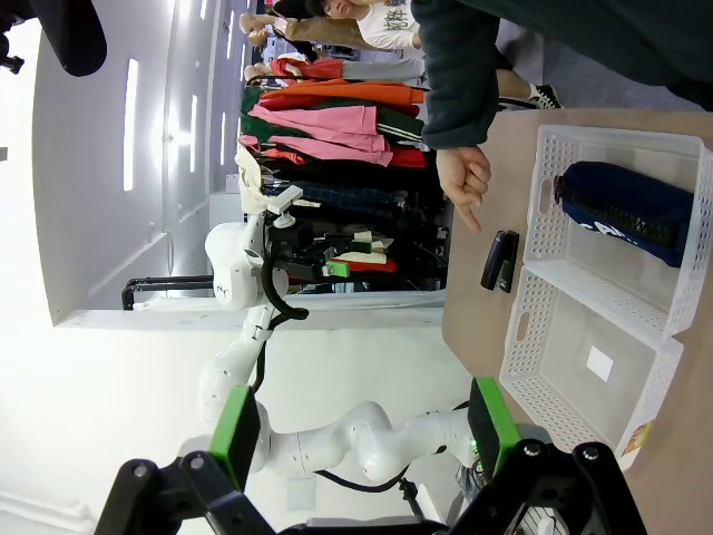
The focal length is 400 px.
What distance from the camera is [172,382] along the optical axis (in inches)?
77.22

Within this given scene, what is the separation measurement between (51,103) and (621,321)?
2497 millimetres

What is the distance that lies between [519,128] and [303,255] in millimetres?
465

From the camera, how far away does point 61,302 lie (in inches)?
76.61

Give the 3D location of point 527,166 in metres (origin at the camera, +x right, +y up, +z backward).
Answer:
(0.309, 0.195, -0.676)

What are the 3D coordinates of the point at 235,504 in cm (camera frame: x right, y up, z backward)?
(-2.7, -5.1, -7.7)

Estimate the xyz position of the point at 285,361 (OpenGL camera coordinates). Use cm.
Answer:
(-37.5, -45.9, -205.5)

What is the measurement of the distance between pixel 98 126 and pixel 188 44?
88.37 inches

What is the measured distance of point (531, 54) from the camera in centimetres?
182.4

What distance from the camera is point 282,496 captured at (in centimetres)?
224.6

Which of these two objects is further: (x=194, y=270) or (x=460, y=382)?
(x=194, y=270)

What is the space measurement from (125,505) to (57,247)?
2481mm

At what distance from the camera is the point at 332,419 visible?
218.5cm

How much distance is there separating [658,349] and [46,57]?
2520 millimetres

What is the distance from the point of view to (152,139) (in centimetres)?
325.4

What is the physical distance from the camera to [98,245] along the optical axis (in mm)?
2428

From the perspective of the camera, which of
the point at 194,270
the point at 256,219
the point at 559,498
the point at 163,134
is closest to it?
the point at 559,498

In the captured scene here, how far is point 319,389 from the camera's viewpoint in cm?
212.6

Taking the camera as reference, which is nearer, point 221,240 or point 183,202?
point 221,240

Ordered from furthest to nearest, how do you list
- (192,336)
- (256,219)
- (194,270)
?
1. (194,270)
2. (192,336)
3. (256,219)

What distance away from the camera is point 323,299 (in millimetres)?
2506

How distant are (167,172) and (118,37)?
175.4 centimetres

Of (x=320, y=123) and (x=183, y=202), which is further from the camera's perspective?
(x=183, y=202)
